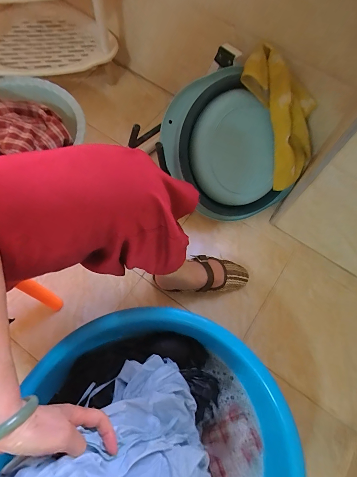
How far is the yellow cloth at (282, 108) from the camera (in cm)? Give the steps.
Edge pixels: (259, 45), (299, 178)
True span ≈ 33.8 cm
Span in pixels = √((299 - 259)² + (178 - 45)²) = 139 px
Focal length ≈ 270 px
Depth = focal length × true span / span in pixels = 270 × 33.8 / 139 = 65.7 cm
